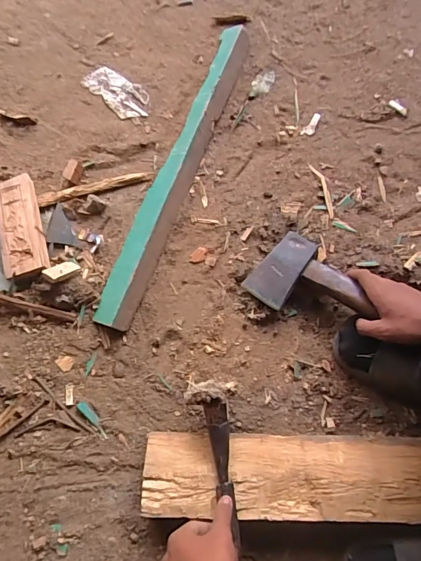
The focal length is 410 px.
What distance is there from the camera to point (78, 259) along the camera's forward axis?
0.640 meters

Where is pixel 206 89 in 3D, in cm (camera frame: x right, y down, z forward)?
(-0.7, -31.7, 68.3)

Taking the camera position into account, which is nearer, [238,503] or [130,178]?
[238,503]

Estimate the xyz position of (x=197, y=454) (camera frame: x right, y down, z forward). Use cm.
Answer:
(-1.7, 22.3, 52.9)

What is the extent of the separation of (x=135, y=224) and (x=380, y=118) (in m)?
0.439

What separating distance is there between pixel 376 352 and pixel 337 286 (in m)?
0.099

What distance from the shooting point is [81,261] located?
64.0cm

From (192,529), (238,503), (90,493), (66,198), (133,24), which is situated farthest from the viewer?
(133,24)

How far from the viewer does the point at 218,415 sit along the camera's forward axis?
0.506 m

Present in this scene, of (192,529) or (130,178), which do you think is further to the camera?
(130,178)

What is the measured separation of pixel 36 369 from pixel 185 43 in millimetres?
605

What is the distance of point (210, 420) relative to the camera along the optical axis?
504 millimetres

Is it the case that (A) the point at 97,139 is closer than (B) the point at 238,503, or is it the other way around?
(B) the point at 238,503

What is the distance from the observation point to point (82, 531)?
0.540 meters

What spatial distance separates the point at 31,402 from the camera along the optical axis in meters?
0.586

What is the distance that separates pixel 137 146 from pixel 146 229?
0.157 meters

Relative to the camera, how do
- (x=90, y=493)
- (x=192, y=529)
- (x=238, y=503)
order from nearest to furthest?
(x=192, y=529), (x=238, y=503), (x=90, y=493)

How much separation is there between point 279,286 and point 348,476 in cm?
25.8

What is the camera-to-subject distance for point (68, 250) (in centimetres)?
64.1

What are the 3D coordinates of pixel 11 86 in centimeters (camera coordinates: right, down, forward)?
(-35.0, -34.2, 72.7)

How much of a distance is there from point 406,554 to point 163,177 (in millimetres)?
600

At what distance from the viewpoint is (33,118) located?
709 millimetres

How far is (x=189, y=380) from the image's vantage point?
58.4 centimetres
